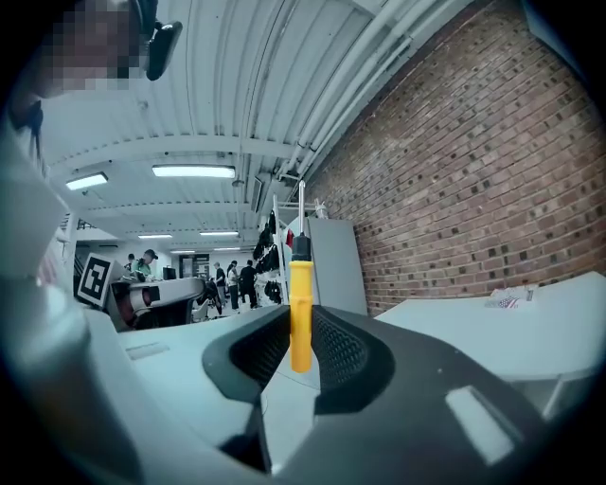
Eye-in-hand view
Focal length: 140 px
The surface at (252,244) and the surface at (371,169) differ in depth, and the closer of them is the surface at (371,169).
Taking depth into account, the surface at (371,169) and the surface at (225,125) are 1.87 m apart.
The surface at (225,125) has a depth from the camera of 1.46 m.
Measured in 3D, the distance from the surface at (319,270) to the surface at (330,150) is 1.60 m.
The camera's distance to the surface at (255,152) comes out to 1.80 m.
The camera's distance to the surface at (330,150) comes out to 1.74 m.
